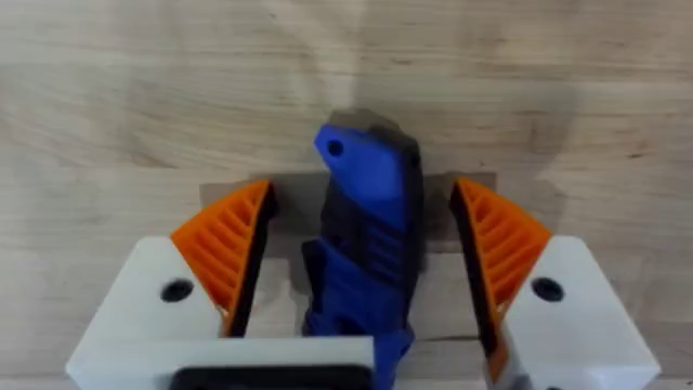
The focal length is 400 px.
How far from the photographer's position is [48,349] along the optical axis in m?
0.229

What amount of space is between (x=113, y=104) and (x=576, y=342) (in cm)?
19.8

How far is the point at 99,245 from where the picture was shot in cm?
20.5

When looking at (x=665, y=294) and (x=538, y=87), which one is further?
(x=665, y=294)

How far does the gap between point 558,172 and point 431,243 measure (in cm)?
7.2

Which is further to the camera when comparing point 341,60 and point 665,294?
point 665,294

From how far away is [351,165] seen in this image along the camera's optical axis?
166 mm

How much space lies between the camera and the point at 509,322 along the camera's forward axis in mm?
103

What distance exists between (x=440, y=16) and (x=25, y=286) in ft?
0.826

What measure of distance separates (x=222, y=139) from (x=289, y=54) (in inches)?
1.99

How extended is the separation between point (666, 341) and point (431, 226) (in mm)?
171

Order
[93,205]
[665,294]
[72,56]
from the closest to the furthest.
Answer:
1. [72,56]
2. [93,205]
3. [665,294]

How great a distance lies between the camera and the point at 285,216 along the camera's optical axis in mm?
202

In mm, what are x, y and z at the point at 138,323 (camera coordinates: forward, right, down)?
(132, -71, 45)

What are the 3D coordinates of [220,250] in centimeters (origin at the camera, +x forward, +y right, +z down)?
(16.8, -5.5, 2.6)

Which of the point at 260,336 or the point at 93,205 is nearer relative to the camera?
the point at 93,205

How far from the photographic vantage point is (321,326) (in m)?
0.198

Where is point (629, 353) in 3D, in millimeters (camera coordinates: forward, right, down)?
(95, 67, 39)

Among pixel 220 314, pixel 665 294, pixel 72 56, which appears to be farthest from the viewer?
pixel 665 294

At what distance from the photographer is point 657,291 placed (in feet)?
0.748

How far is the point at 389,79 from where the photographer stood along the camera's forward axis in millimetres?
179

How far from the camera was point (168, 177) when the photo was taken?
0.193m

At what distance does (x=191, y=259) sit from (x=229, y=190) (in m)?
0.044
